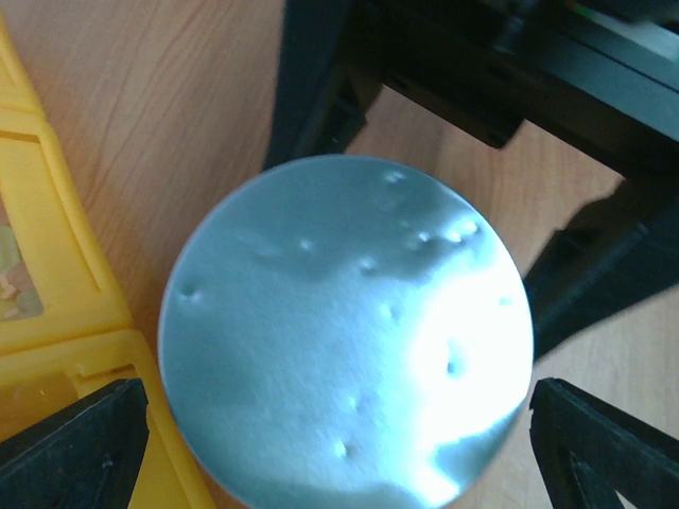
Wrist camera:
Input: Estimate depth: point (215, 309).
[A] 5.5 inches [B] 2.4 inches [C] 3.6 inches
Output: [C] 3.6 inches
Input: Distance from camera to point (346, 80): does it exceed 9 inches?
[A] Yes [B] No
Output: [B] No
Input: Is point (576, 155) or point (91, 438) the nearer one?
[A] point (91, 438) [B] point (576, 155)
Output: [A] point (91, 438)
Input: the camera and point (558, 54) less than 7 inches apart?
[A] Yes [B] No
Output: [A] Yes
